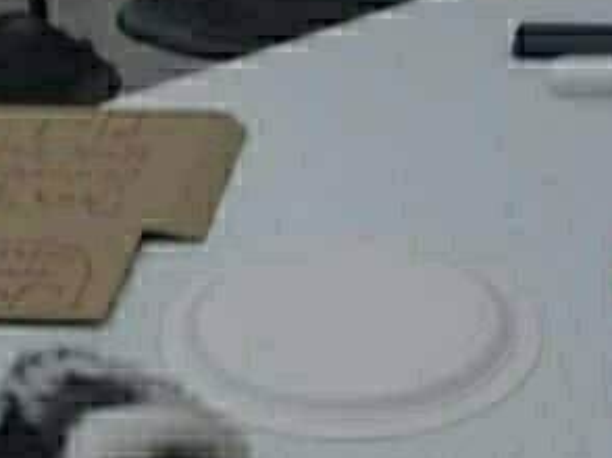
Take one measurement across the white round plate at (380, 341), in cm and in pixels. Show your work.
Real span ≈ 20.4 cm
Edges: (163, 341), (540, 341)
Span in pixels = 540 − 163 = 377 px
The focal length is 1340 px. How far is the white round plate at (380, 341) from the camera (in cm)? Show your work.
Distance = focal length × real span / span in pixels = 1340 × 20.4 / 377 = 72.5 cm
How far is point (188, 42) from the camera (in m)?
1.842
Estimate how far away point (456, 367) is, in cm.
69.9
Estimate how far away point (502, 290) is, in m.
0.756
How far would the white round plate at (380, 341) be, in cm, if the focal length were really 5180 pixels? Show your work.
Distance = focal length × real span / span in pixels = 5180 × 20.4 / 377 = 280.3 cm
